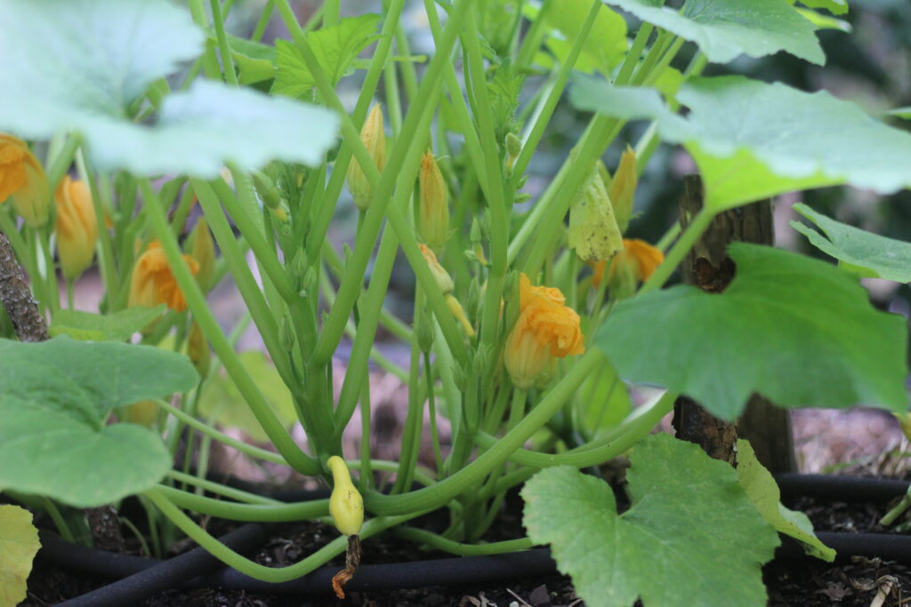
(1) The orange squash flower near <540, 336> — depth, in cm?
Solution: ~92.4 cm
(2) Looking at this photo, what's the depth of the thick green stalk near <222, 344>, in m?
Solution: ~0.844 m
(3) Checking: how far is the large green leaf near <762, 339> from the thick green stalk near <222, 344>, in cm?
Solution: ~35.2 cm
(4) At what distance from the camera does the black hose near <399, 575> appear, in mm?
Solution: ~944 mm
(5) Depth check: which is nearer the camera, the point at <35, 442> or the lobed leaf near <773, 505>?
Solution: the point at <35, 442>
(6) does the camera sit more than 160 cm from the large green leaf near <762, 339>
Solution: no
